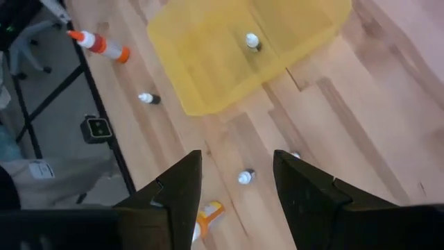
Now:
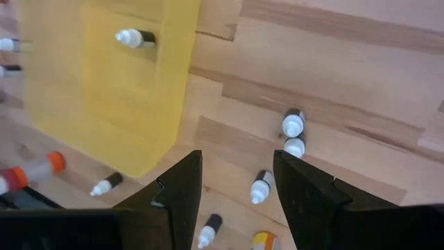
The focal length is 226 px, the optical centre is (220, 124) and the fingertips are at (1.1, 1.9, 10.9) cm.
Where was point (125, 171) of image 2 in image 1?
[183, 105]
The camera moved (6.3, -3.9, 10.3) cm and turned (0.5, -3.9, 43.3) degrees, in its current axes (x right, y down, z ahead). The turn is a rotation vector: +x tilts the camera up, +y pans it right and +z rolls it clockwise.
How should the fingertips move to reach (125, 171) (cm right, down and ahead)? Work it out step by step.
In image 1: (183, 105)
Lens distortion: small
Without the rotation = (183, 105) rotated by (-0.5, 3.9, -43.3) degrees = (195, 132)
Parallax in x = 195 - 125 = 70 px
Pixels from centre = 195 - 220 = -25 px
Depth = (focal length * move right - pixels from centre * move ahead) / parallax = (226 * 6.3 - (-25) * 10.3) / 70 = (1423.8 - (-257.5)) / 70 = 1681.3 / 70 = 24.0 cm
Right of the camera = (x - centre x) * depth / focal length = (125 - 220) * 24.0 / 226 = -10.1 cm
Down from the camera = (y - centre y) * depth / focal length = (171 - 124) * 24.0 / 226 = 5.0 cm
Offset = (right, down, depth) - fingertips = (-10.1, 5.0, 24.0) - (1.1, 1.9, 10.9) = (-11.2, 3.1, 13.1) cm
Between the fingers? no
